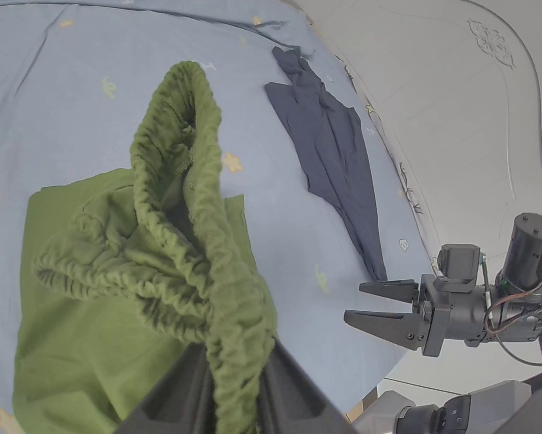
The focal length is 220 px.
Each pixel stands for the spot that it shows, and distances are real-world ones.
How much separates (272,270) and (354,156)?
413 mm

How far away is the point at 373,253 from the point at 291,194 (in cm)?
21.6

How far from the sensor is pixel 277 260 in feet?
1.031

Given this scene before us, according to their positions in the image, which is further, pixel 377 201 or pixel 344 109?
pixel 344 109

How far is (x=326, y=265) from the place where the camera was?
37.1cm

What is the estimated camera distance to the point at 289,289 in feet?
1.010

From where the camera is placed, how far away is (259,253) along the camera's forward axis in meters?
0.301

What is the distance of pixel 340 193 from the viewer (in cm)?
44.3

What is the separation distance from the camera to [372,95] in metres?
0.849

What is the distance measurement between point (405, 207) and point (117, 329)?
31.21 inches

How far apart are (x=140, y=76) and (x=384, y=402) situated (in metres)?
0.764

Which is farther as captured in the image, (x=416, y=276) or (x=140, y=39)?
(x=416, y=276)

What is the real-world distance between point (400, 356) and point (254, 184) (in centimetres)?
49.4

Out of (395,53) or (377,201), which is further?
(395,53)

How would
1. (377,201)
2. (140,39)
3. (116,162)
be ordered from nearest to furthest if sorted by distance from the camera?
1. (116,162)
2. (140,39)
3. (377,201)

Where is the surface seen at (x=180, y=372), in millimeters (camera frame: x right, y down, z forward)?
(-28, 51, 58)

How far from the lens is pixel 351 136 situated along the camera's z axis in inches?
23.86

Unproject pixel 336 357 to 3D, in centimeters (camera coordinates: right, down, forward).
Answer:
(11.1, 22.1, 31.7)

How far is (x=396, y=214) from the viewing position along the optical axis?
61.8 cm

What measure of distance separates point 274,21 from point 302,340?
0.858 metres

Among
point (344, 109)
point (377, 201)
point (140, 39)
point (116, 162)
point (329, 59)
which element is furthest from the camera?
point (329, 59)

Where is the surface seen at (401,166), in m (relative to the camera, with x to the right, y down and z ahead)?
(0.483, -0.183, 0.760)

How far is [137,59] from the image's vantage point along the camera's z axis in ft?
0.971
